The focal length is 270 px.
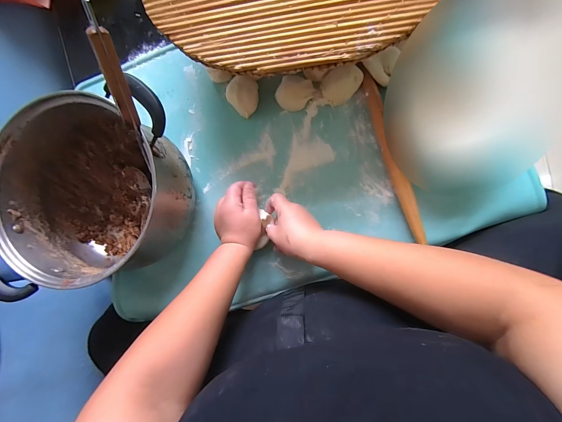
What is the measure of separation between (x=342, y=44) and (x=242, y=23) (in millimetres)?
129

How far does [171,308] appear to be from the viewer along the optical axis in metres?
0.316

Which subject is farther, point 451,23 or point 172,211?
point 451,23

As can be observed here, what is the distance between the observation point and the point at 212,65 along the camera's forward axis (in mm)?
346

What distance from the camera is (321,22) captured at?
0.322 m

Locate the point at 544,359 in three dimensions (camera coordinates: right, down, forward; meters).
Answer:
(0.173, 0.097, 0.177)

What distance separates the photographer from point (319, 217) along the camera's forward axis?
440 mm

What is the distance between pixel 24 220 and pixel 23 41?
58.3 cm

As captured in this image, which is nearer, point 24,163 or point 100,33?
point 100,33

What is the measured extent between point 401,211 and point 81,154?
53.0cm

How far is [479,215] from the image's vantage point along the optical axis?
412mm

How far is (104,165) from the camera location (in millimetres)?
475

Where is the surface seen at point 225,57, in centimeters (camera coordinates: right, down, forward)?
(-7.0, -19.4, 33.9)

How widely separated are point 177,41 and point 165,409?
1.383 ft

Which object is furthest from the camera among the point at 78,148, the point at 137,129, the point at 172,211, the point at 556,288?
the point at 78,148

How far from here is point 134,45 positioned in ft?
1.688

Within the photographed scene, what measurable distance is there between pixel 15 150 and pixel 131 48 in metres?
0.275

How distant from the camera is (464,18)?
436mm

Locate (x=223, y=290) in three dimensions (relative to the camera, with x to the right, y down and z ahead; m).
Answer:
(-0.072, 0.100, 0.337)

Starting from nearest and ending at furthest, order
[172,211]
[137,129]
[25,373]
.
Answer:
[137,129]
[172,211]
[25,373]

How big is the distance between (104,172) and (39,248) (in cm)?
15.7

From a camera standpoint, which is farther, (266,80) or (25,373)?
(25,373)

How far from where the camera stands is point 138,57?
502 millimetres
